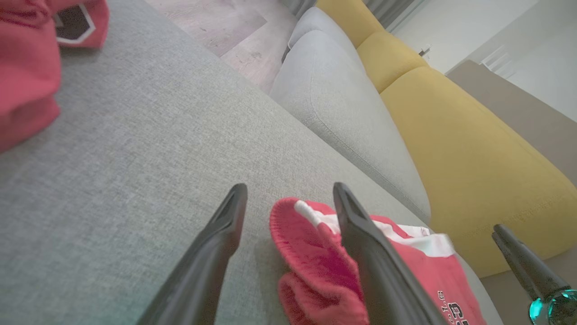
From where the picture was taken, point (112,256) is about 8.9 centimetres away.
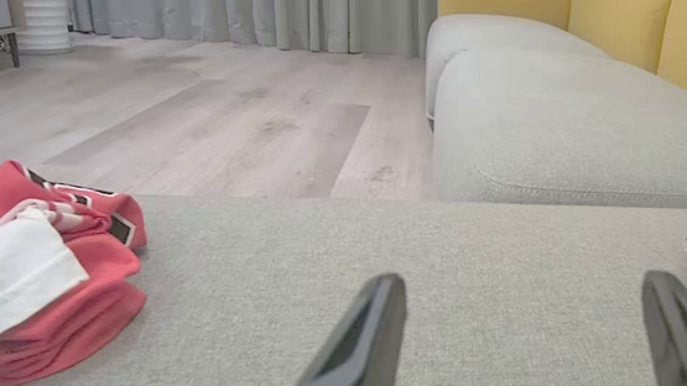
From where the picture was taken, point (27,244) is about 30.9 centimetres away.
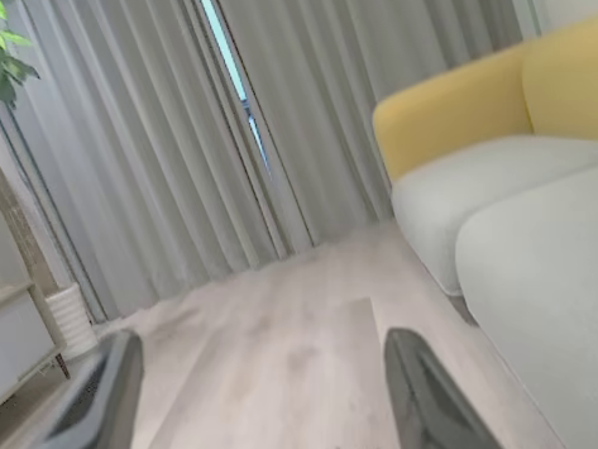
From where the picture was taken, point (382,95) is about 370.5 centimetres away.
